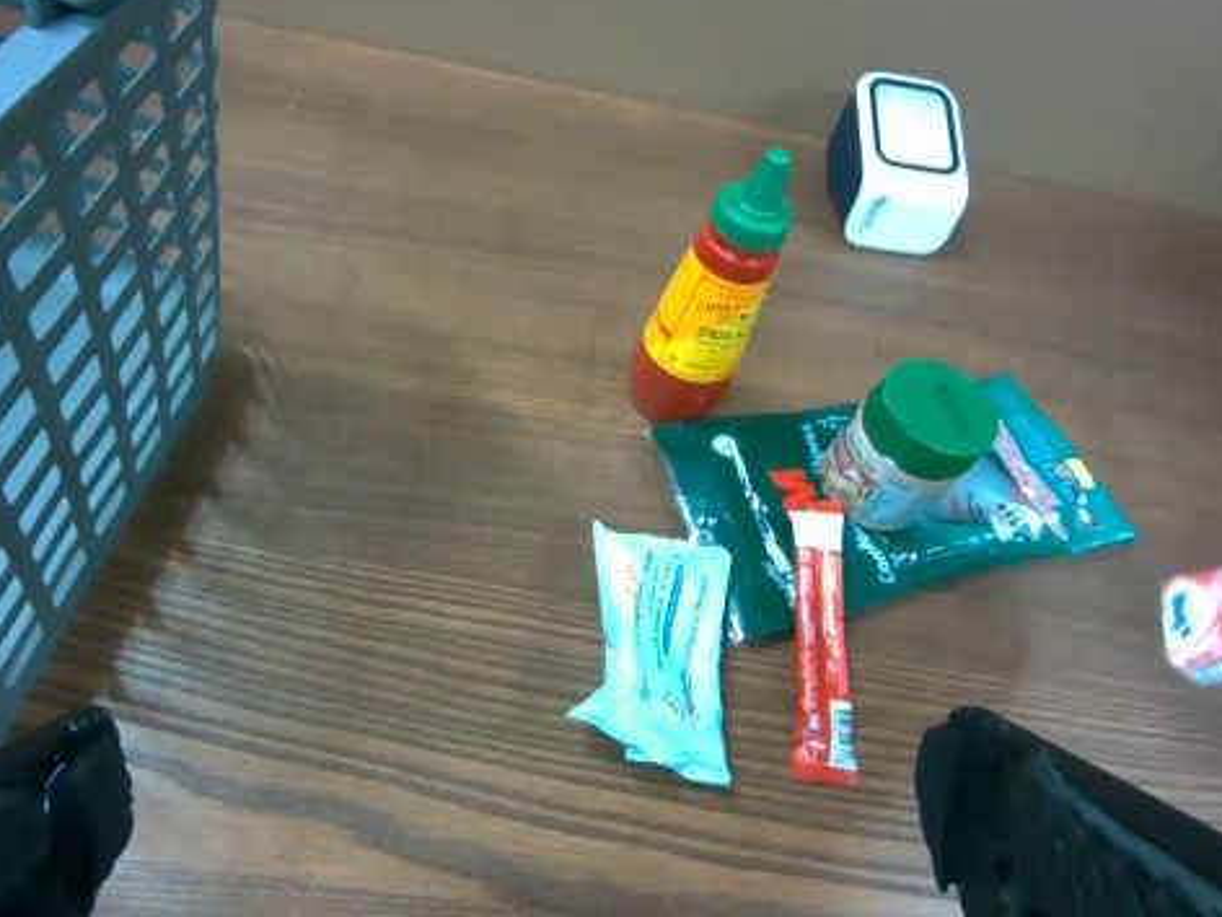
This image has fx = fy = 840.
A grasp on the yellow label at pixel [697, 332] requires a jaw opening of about 5 cm.
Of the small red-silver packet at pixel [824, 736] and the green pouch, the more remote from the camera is the green pouch.
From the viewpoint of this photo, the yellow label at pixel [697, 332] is 47 cm away.
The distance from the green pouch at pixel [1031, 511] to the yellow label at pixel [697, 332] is 25 cm.
